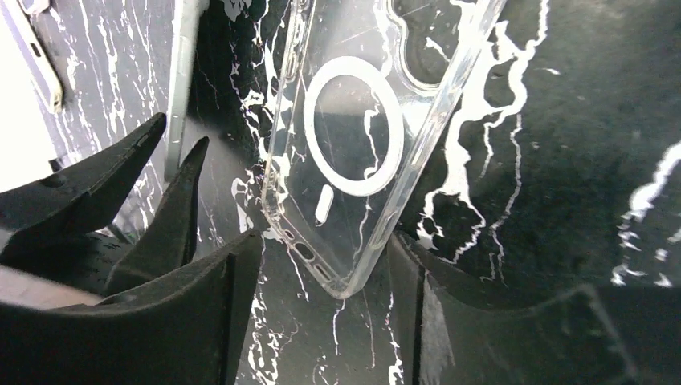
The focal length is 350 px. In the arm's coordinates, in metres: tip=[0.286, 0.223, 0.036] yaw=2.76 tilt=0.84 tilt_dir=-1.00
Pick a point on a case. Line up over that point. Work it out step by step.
Case: at (362, 118)
Where the gripper would land: (355, 218)
Error right in the picture ~ 0.003 m
Error up in the picture ~ 0.049 m
Picture right, in the arm's axes = (cos(yaw), sin(yaw)) = (cos(2.76), sin(2.76)) = (-0.928, 0.372)
Picture up, in the arm's axes = (-sin(yaw), cos(yaw)) = (-0.372, -0.928)
Move = error right * picture right + error up * picture up = 0.003 * (-0.928, 0.372) + 0.049 * (-0.372, -0.928) = (-0.021, -0.044) m
New position = tip + move = (0.286, 0.223) + (-0.021, -0.044) = (0.265, 0.179) m
Distance to move = sqrt((-0.021)**2 + (-0.044)**2) = 0.049 m
Lined up to begin with (within 0.02 m)? 0.049 >= 0.02, so no
